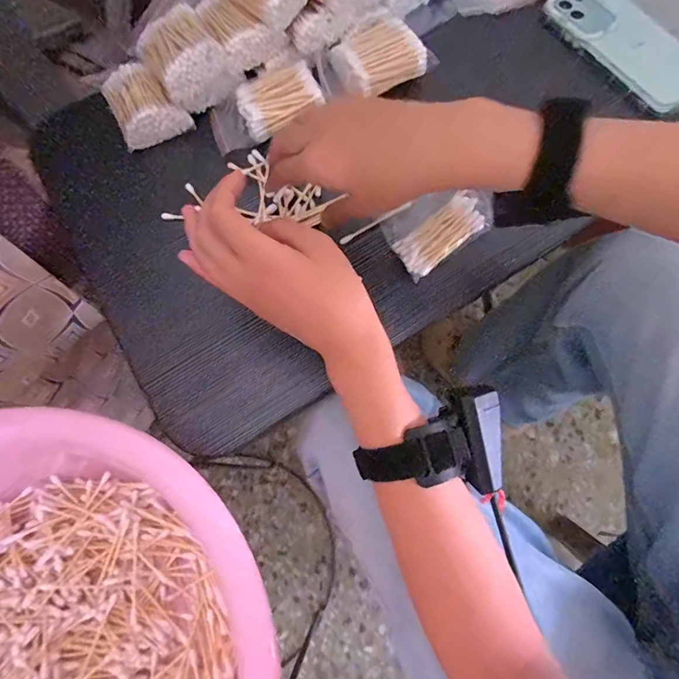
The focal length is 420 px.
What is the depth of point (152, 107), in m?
0.377
